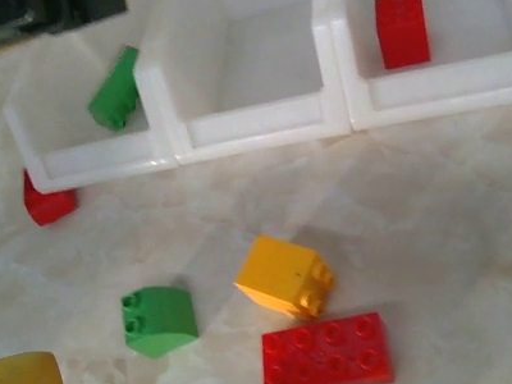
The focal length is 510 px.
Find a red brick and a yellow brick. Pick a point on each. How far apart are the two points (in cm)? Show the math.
Red brick: pixel (325, 352), depth ~ 24.9 cm
Yellow brick: pixel (284, 275), depth ~ 26.7 cm
Offset in the image plane ~ 4.1 cm
Depth offset = 26.7 - 24.9 = 1.8 cm
Total distance = sqrt(offset in the image plane**2 + depth offset**2) = sqrt(4.1**2 + 1.8**2) = 4.5 cm
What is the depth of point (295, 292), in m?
0.260
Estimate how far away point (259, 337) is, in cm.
28.8
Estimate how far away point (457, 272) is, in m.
0.271
